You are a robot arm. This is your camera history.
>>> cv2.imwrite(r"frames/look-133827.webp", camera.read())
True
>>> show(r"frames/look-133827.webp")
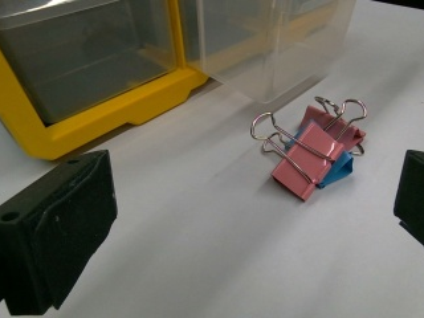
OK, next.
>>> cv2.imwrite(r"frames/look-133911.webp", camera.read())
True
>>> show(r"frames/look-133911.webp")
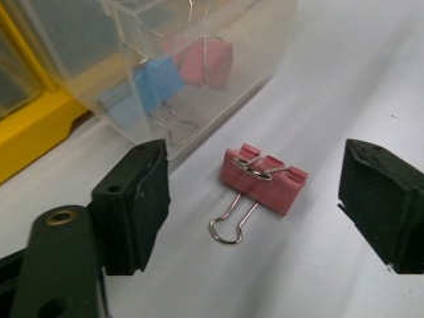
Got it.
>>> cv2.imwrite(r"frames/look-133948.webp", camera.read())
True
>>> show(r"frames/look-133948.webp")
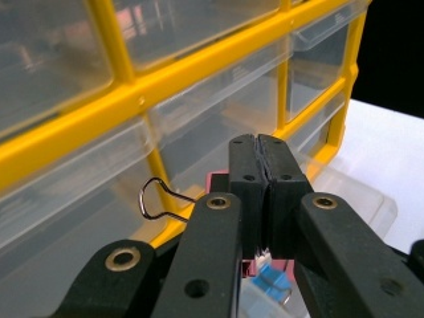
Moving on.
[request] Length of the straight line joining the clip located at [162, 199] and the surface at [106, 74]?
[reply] 79 mm
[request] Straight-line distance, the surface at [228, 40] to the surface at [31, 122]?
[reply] 102 mm
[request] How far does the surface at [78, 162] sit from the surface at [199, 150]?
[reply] 77 mm
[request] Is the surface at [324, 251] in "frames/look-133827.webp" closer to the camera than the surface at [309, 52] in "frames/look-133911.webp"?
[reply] yes
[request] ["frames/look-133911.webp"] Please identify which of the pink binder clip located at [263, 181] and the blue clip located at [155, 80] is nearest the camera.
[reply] the blue clip
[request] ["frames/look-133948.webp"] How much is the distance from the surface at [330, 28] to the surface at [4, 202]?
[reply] 236 mm
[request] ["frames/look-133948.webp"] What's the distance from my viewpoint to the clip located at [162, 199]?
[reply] 172 mm
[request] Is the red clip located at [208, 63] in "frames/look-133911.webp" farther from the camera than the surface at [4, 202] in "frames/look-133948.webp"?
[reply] yes
